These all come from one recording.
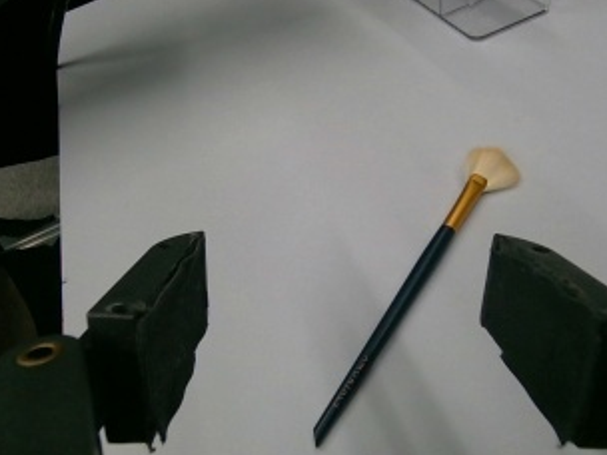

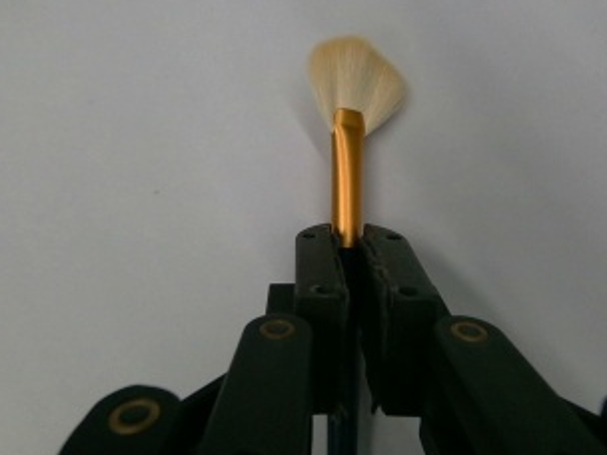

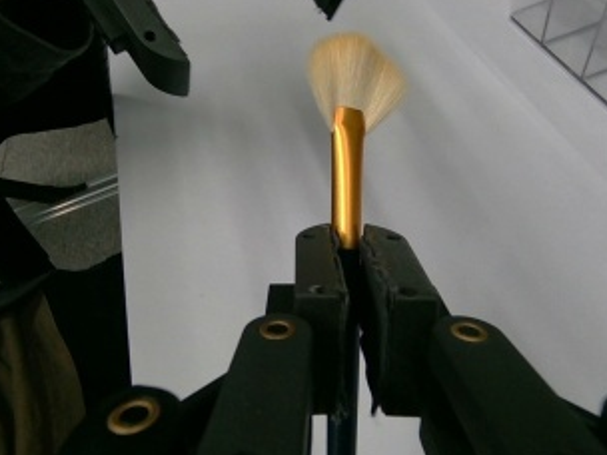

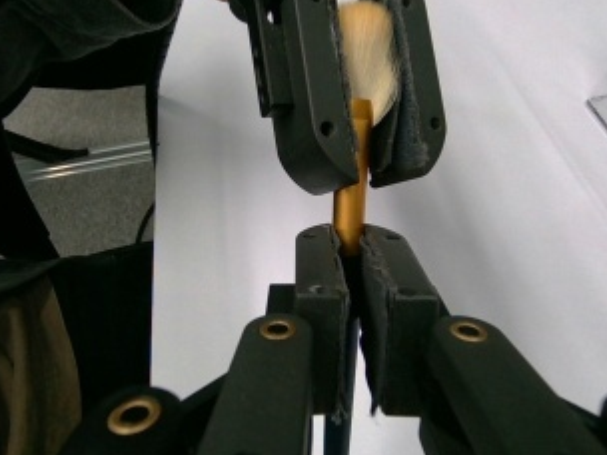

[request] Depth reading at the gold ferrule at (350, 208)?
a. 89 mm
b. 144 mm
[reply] a.
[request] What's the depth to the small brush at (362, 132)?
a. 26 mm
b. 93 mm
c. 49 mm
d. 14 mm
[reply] b.
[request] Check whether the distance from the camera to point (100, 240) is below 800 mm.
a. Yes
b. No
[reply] b.
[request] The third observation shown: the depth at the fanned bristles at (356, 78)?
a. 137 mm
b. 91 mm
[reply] b.
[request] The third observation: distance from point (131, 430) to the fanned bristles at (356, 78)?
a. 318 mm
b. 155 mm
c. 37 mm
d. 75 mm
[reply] d.
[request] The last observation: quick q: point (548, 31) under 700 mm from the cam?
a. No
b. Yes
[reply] b.
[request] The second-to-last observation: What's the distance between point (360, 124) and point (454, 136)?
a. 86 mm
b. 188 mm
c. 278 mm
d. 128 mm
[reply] b.
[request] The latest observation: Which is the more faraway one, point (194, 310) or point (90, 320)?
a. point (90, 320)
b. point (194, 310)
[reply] a.
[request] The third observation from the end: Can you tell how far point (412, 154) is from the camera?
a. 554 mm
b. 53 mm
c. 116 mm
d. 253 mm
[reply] c.
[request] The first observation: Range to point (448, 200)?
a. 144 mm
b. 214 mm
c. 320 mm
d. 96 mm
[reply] b.
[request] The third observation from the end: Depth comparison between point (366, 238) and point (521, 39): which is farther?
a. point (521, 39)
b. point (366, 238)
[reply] a.
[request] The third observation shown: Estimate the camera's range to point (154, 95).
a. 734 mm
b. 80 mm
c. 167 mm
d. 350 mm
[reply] d.
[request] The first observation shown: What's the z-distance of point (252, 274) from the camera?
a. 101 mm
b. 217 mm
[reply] b.
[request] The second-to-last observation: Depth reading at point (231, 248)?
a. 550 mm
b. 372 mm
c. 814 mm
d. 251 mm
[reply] d.
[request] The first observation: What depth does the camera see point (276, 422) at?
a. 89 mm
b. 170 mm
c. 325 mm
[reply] b.
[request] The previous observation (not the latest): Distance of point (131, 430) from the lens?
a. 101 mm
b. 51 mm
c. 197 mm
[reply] b.
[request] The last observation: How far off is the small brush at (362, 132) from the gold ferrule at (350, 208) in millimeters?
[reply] 17 mm
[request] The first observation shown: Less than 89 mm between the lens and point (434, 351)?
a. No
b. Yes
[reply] a.
